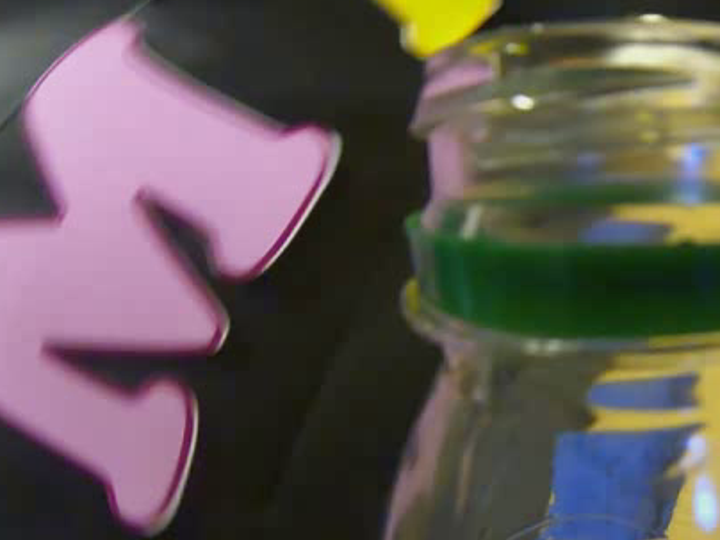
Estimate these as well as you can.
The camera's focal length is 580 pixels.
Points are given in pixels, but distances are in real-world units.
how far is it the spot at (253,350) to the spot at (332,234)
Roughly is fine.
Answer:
Approximately 129 millimetres
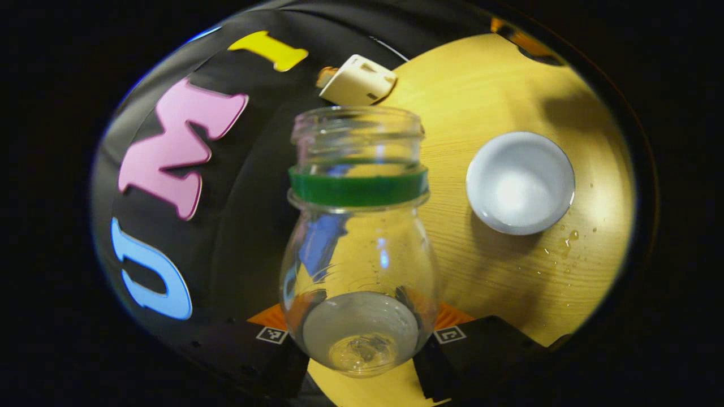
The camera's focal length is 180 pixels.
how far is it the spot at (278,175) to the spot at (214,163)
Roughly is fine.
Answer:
Approximately 187 millimetres
